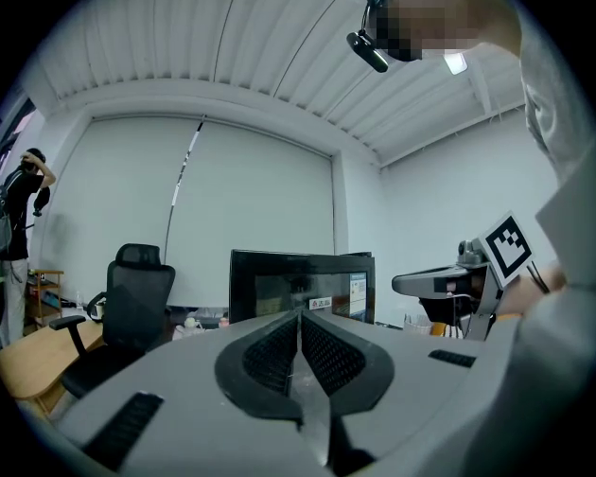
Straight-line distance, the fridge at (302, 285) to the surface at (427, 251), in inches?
85 in.

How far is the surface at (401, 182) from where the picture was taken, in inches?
75 in.

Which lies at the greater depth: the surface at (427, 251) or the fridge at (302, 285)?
The surface at (427, 251).

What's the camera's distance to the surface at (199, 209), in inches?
44 in.

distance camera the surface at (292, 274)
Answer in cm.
27 cm.

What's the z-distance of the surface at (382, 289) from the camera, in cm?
178 cm.

